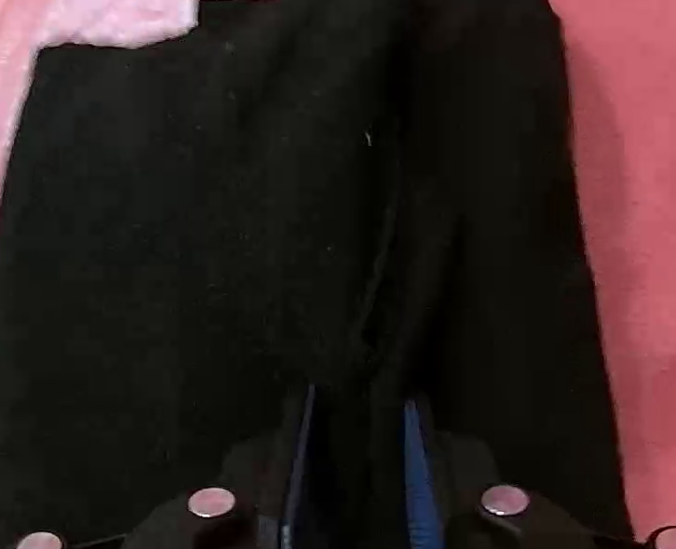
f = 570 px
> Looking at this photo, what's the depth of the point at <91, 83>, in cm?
Roughly 21.1 centimeters
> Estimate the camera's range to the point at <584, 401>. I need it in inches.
Roughly 5.0 inches
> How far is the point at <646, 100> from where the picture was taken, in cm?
Roughly 15.7 centimeters
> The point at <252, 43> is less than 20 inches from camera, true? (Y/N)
Y
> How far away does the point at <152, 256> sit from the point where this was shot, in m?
Roughly 0.168 meters
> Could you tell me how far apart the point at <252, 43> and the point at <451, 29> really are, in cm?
Roughly 6.0 centimeters
